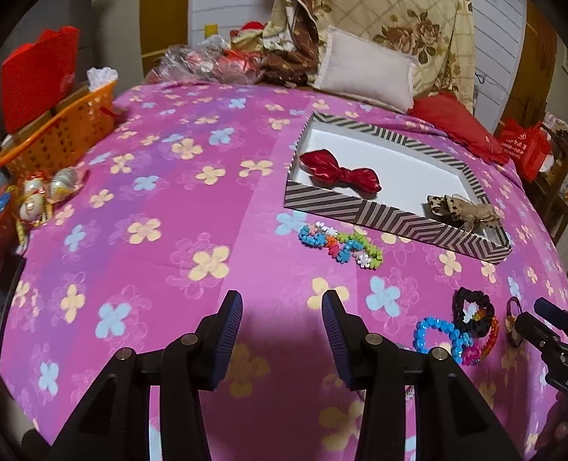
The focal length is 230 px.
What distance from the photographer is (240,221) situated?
22.9 cm

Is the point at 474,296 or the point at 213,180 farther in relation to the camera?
the point at 213,180

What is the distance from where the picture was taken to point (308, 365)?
0.474 feet

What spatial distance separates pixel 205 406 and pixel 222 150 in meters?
0.316

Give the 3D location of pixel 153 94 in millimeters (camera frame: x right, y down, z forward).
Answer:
(-390, -413, 510)

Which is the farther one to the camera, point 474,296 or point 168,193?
point 168,193

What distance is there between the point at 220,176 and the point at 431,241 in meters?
0.270

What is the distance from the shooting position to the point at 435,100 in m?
0.625

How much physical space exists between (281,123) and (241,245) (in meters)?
0.258

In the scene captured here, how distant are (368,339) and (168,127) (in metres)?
0.469

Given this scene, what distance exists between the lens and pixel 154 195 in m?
0.246

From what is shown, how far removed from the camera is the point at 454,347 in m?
0.148

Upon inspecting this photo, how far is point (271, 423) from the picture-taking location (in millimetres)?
114

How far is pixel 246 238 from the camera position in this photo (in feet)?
0.707

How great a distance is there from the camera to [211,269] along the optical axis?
19.1cm

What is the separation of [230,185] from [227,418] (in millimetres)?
240

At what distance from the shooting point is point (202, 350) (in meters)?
0.071

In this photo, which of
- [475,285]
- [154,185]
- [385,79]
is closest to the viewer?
[475,285]

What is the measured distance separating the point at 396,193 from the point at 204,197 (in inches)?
9.87

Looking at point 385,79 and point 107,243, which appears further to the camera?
point 385,79

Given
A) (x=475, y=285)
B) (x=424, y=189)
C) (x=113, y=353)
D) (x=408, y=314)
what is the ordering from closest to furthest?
(x=113, y=353) → (x=408, y=314) → (x=475, y=285) → (x=424, y=189)

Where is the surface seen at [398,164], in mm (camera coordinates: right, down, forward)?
(194, -114, 342)

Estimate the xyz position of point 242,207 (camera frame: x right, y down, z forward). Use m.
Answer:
(-0.045, -0.026, 0.244)
